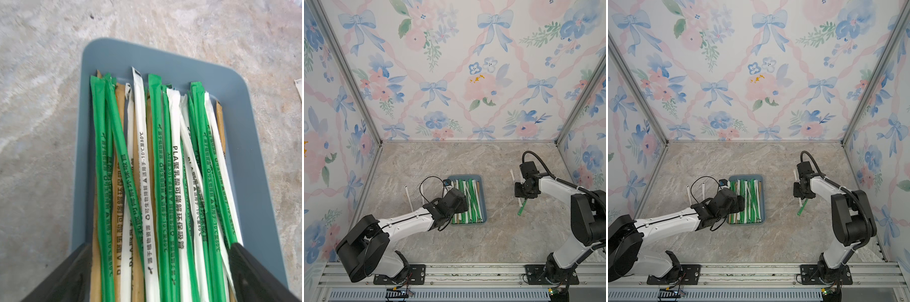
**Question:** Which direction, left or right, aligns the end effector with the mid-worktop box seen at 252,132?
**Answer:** right

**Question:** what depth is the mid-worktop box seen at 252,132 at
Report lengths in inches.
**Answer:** 7.8

